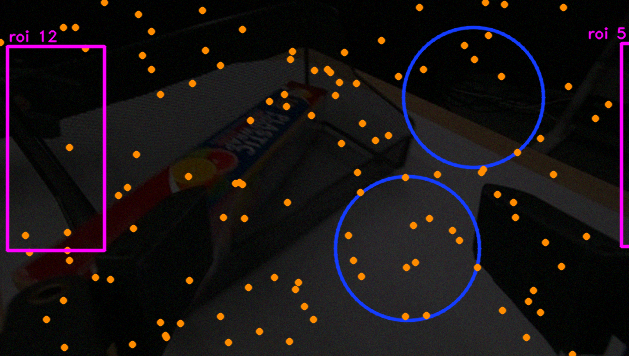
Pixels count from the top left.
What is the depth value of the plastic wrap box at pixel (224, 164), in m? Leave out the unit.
0.240

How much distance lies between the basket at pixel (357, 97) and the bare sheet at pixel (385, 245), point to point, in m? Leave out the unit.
0.178

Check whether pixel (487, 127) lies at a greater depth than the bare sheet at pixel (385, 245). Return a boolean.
True

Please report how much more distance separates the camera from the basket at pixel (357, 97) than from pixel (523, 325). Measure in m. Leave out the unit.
0.129

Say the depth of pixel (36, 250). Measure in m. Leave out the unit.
0.307

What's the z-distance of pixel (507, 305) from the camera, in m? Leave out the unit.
0.268

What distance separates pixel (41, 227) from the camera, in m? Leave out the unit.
0.326

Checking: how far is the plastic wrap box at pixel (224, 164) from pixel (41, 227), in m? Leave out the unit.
0.236

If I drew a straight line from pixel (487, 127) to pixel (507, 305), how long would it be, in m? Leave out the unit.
1.629

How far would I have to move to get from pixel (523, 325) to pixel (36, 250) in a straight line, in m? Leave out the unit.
0.439

